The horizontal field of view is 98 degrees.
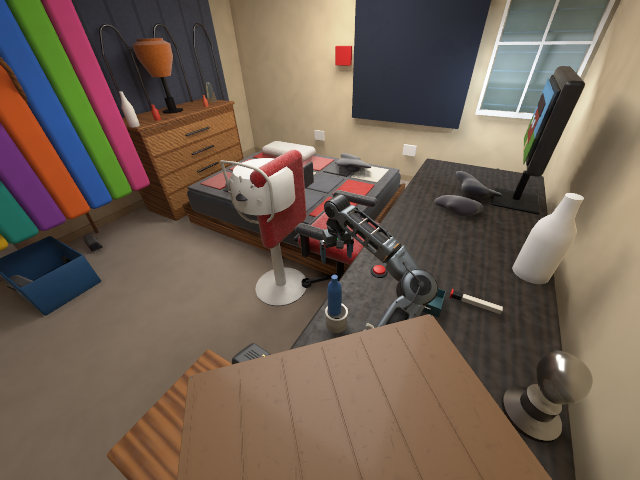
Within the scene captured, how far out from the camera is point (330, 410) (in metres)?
0.531

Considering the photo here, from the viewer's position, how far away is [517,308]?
4.623 feet

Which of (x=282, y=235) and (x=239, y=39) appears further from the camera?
(x=239, y=39)

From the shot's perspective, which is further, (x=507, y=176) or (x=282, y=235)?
(x=507, y=176)

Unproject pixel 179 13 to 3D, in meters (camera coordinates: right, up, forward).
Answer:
(-1.748, 2.818, 3.490)

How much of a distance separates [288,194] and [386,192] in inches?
61.86

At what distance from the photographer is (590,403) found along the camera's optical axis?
1146mm

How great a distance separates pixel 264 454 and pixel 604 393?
4.453ft

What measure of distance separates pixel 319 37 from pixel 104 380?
4462mm

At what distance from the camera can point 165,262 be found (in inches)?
116.34

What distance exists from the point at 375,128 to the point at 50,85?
3546 millimetres

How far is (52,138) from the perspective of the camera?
7.708 feet

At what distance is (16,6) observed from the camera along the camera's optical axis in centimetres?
198.6

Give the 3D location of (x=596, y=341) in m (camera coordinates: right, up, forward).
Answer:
(1.221, -0.448, 1.238)

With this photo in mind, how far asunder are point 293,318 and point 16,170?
8.154 ft

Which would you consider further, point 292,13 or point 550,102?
point 292,13

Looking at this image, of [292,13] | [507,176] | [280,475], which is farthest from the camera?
[292,13]

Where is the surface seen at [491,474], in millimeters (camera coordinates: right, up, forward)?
(274, -375, 448)

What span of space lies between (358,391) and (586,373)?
756 mm

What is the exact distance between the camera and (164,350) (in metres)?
2.133

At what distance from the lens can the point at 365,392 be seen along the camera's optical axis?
1.821 feet

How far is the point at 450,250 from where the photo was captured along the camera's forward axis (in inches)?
70.27

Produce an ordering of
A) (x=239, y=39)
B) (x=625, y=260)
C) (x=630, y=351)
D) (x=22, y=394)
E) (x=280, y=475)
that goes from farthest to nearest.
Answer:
(x=239, y=39) → (x=22, y=394) → (x=625, y=260) → (x=630, y=351) → (x=280, y=475)
